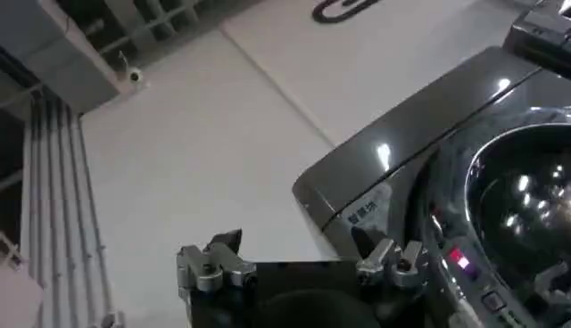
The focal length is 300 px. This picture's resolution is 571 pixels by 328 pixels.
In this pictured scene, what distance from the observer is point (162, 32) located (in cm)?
270.6

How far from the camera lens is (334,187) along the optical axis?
63.8 centimetres

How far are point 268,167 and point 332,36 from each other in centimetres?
122.8

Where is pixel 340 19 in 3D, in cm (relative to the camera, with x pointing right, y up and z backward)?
(42.8, 117.8, -232.3)

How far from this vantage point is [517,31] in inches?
30.24

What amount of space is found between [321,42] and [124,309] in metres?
2.086

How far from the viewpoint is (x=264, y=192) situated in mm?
1563

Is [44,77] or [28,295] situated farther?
[44,77]

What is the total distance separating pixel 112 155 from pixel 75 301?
0.954 meters

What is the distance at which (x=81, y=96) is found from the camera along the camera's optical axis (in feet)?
7.747

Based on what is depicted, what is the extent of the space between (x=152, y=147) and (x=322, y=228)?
1693 millimetres

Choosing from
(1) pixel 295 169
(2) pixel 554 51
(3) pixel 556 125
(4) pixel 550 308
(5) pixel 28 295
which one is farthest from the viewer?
(1) pixel 295 169

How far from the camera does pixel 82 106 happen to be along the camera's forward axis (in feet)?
7.905

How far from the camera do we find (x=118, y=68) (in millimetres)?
2578

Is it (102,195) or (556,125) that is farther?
(102,195)

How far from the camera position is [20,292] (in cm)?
105.0

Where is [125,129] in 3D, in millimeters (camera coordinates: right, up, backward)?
(-1182, 280, -2152)

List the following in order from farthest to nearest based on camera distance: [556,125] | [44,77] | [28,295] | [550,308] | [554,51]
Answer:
1. [44,77]
2. [28,295]
3. [554,51]
4. [556,125]
5. [550,308]

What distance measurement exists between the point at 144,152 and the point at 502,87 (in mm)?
1943

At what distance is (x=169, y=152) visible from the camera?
1.905 meters

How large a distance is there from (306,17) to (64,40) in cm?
181.1

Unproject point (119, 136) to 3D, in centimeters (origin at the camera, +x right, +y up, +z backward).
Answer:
(-120.4, 22.5, -212.0)
